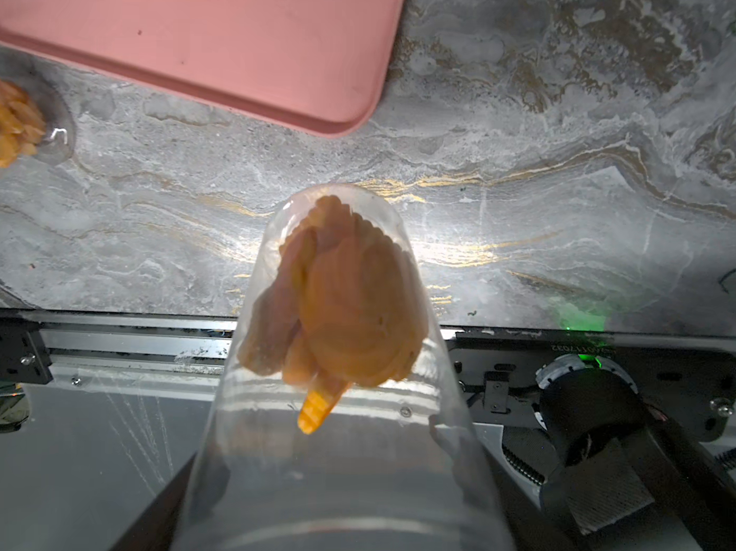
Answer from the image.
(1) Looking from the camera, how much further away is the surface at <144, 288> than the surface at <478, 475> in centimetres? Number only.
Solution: 23.5
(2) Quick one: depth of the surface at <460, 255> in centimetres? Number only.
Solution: 26.5
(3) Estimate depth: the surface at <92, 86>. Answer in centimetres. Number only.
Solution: 24.8
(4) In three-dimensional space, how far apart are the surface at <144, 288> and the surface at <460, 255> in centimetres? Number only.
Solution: 27.9
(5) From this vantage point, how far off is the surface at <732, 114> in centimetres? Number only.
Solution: 21.4
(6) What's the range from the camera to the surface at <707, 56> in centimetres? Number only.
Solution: 20.5
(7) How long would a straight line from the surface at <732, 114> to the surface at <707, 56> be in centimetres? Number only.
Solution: 3.5
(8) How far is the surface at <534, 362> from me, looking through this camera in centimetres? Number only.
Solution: 28.1
